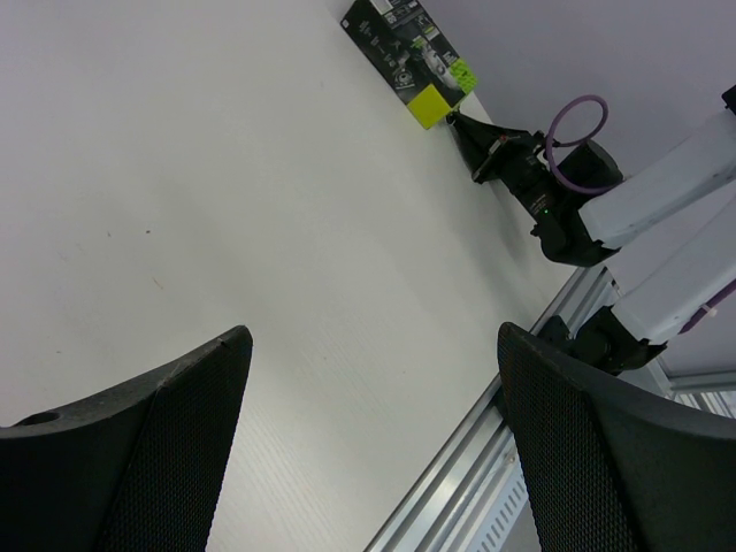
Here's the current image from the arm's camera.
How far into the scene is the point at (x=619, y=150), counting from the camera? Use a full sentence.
In camera coordinates, the point at (x=619, y=150) has a depth of 27.6 in.
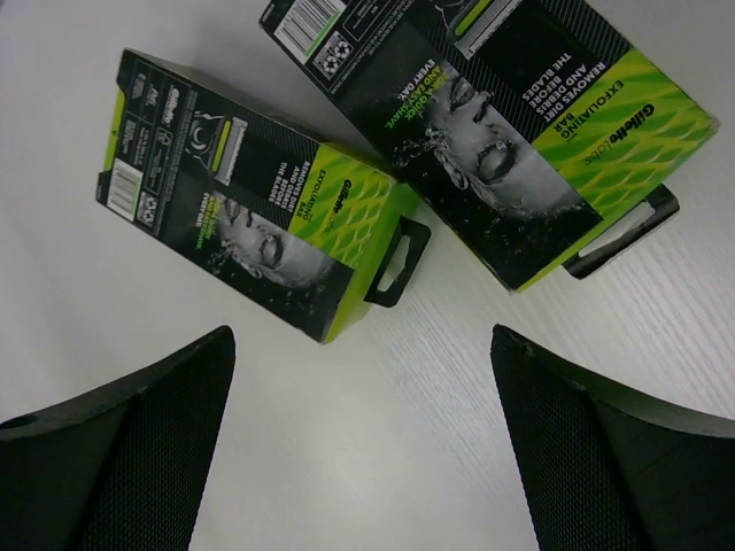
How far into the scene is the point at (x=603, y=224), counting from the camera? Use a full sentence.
In camera coordinates, the point at (x=603, y=224) has a depth of 7.1 in.
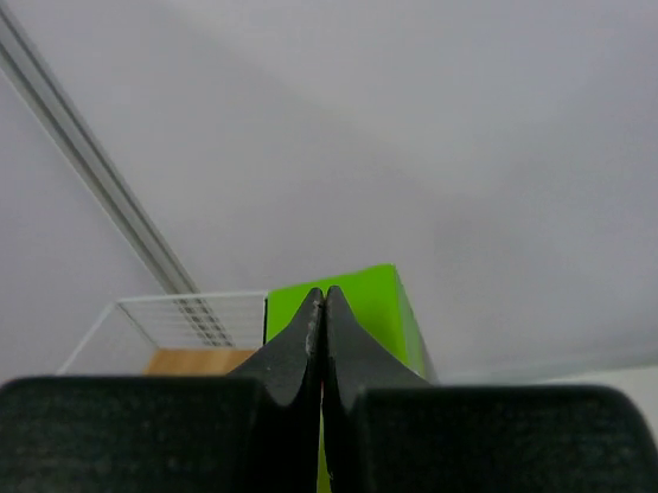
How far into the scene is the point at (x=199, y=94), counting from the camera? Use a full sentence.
In camera coordinates, the point at (x=199, y=94) has a depth of 21.1 in.
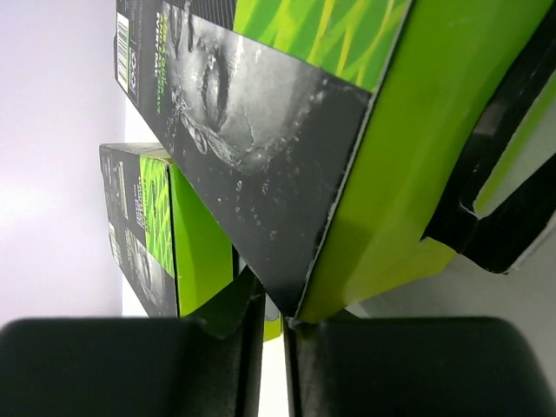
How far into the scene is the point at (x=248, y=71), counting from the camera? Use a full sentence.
In camera coordinates, the point at (x=248, y=71) has a depth of 2.8 in.
